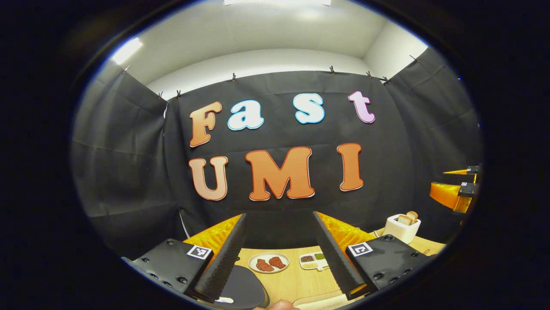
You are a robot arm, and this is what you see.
> Is the spot at pixel (x=350, y=192) more in the foreground than the spot at pixel (x=292, y=77)? (yes/no)
Yes
> What depth would a depth sensor at the camera report for the spot at pixel (x=226, y=120)? Report lengths in centimeters.
81.7 centimetres
> Need depth of the spot at pixel (x=226, y=140) from the camera. Report lengths in centimeters.
79.2 centimetres
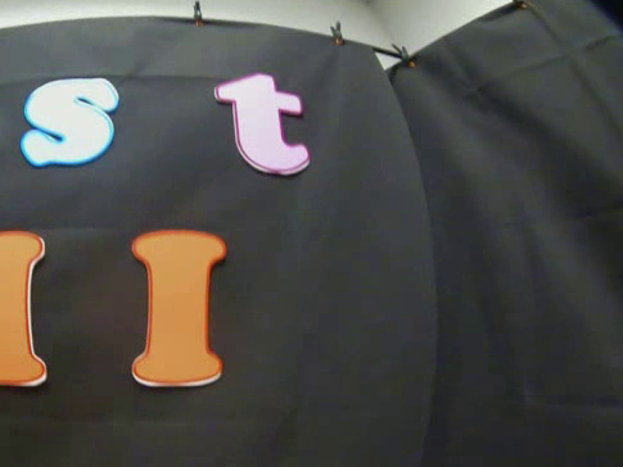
> Is the spot at pixel (x=14, y=175) more in the foreground than the spot at pixel (x=424, y=243)? (yes/no)
Yes
> What depth would a depth sensor at the camera report for the spot at pixel (x=5, y=232)? Report lengths in centimeters.
58.5 centimetres
> Need depth of the spot at pixel (x=478, y=456) from the camera. Report lengths in centimeters.
68.3 centimetres
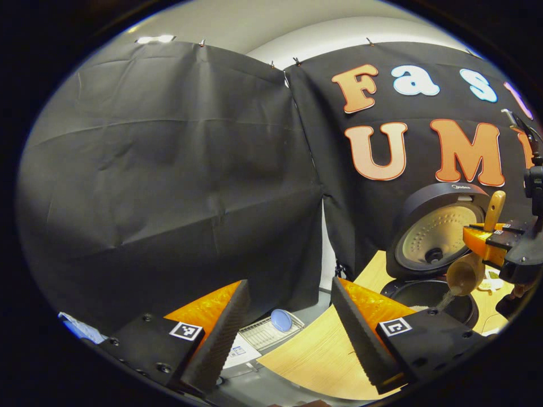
> Is the rice cooker at (x=432, y=238) more in the foreground than the blue disc at (x=279, y=319)? (yes/no)
Yes
> What depth would a depth sensor at the camera report for the spot at pixel (x=382, y=322)? Report lengths in centimeters.
6.2 centimetres
> Need depth of the spot at pixel (x=199, y=290) from the camera. Report lengths in centimeters.
53.4 centimetres
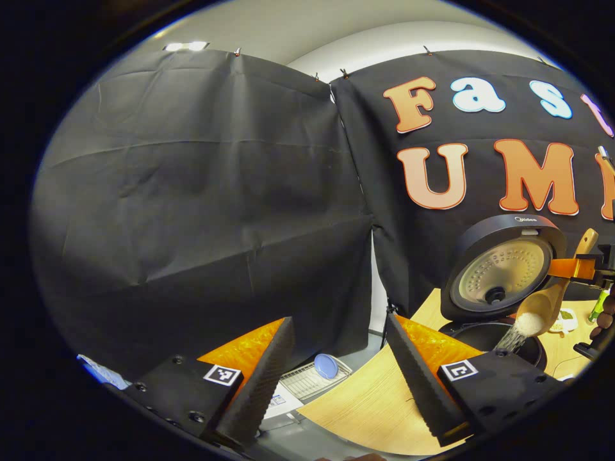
> Is the open cooker at (x=500, y=275) more in the foreground than the spot at pixel (x=411, y=253)? (yes/no)
Yes
> What depth would a depth sensor at the camera report for the spot at pixel (x=286, y=162)? Report lengths in centimeters.
71.4 centimetres
> Need depth of the spot at pixel (x=259, y=356) from the camera. Report lengths in centimeters.
9.0 centimetres
